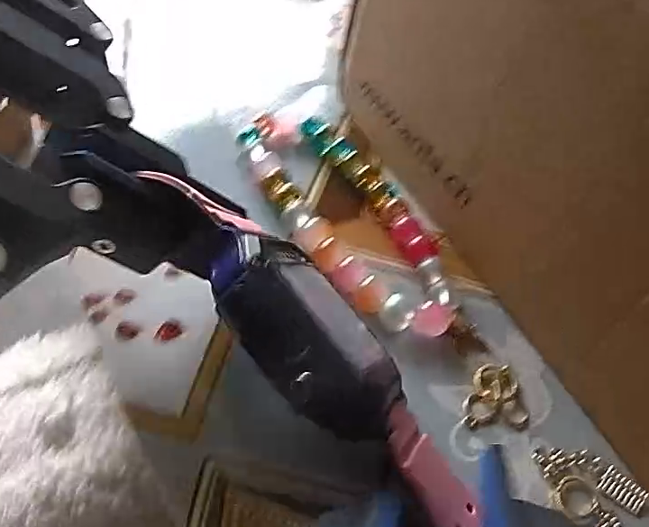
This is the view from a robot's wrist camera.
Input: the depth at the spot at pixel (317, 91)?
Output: 28 centimetres.
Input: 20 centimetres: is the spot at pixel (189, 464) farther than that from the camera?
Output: Nope.
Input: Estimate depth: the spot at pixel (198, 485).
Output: 14 centimetres.
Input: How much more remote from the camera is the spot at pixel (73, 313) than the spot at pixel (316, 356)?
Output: 5 centimetres.
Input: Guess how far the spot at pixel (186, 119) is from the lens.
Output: 25 centimetres.
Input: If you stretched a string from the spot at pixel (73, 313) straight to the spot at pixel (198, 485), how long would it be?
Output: 7 centimetres.
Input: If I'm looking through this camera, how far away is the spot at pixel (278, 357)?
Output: 13 centimetres.
